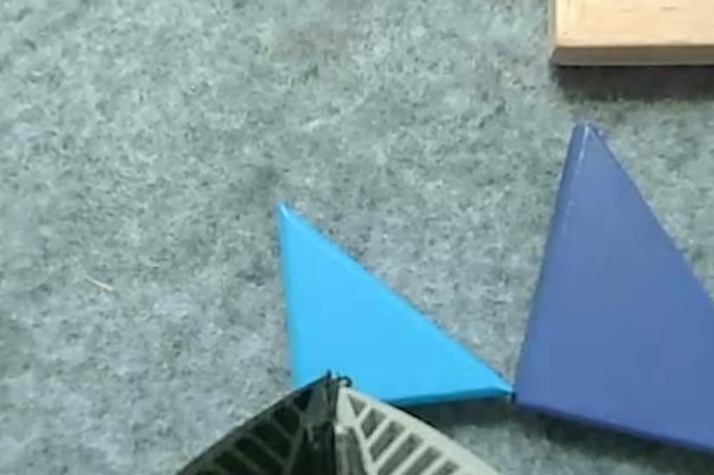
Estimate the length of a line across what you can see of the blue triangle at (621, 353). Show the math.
Real size: about 3.1 cm
Opposite edges: (539, 409), (707, 297)
Size in the image = sqrt((707 - 539)^2 + (409 - 297)^2) = 202 px
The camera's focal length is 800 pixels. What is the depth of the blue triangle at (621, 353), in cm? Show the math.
Distance from the camera = focal length * real size / size in the image = 800 * 3.1 / 202 = 12.3 cm
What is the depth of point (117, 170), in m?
0.140
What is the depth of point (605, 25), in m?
0.126
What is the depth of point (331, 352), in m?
0.127
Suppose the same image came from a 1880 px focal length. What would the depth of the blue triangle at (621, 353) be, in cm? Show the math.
Distance from the camera = focal length * real size / size in the image = 1880 * 3.1 / 202 = 28.9 cm
